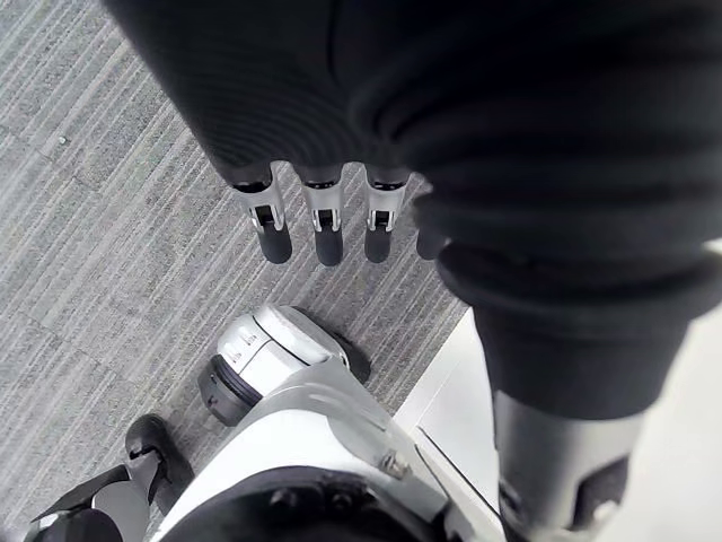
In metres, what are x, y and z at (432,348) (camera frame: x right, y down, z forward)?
(0.101, 0.114, 0.575)

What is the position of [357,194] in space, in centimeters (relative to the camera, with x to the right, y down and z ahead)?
(-2.4, -13.8, 54.9)

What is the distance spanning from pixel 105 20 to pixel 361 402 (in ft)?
2.17

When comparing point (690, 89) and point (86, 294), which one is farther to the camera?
point (86, 294)

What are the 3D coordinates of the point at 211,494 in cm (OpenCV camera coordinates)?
(-6.7, 8.9, 14.3)

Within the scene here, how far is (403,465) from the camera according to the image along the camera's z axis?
0.12m

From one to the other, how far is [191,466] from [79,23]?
69.2 cm

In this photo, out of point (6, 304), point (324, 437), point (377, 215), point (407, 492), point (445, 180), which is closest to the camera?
point (445, 180)

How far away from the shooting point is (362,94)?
0.06 m

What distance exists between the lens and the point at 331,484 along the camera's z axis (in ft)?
0.48

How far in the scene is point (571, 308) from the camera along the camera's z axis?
55 mm

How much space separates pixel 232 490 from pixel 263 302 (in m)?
0.42

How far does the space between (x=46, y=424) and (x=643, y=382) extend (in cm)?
74.2

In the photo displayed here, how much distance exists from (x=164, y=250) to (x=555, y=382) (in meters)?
0.58

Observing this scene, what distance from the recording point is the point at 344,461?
0.517ft

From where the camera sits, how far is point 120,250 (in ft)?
1.70

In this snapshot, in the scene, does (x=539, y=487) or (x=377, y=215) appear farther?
(x=377, y=215)

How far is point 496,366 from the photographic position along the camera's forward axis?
69mm

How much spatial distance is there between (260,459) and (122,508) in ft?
1.09

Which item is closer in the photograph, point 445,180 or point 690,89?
point 690,89

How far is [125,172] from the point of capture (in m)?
0.51

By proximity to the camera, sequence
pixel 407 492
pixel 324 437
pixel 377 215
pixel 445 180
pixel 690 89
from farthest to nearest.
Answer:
pixel 377 215 > pixel 324 437 > pixel 407 492 > pixel 445 180 > pixel 690 89

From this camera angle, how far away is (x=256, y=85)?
0.217 feet
